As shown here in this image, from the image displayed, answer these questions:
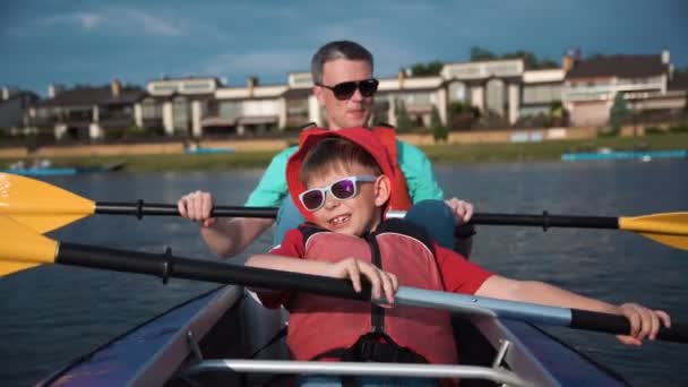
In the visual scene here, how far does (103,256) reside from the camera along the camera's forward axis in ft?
7.50

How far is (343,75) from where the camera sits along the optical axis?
3457 millimetres

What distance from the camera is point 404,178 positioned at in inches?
143

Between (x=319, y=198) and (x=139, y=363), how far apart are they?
81 cm

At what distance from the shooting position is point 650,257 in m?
8.02

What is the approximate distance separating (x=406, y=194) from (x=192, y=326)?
151 centimetres

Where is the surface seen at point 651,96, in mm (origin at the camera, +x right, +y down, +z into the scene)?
(25679, -8087, 55906)

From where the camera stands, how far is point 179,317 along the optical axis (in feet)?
9.16

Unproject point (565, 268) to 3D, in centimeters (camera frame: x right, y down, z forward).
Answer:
(256, 87, 773)

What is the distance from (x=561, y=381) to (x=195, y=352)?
129cm

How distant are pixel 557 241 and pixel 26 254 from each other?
815 centimetres

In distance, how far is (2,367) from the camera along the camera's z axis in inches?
193

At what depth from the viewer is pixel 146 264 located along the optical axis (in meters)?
2.29

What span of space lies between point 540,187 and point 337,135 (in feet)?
57.1

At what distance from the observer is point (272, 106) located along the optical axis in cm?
6341

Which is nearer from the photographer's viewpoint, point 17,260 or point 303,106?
point 17,260

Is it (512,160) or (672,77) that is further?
(672,77)

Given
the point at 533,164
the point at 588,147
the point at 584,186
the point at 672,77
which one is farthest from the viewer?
the point at 672,77

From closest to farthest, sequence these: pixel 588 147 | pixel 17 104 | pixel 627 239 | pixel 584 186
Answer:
pixel 627 239 → pixel 584 186 → pixel 588 147 → pixel 17 104

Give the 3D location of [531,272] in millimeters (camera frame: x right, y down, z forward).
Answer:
(2152, 904, 7688)

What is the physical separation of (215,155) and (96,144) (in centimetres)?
1339

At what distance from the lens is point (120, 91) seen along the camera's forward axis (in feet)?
226

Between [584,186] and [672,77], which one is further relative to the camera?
[672,77]
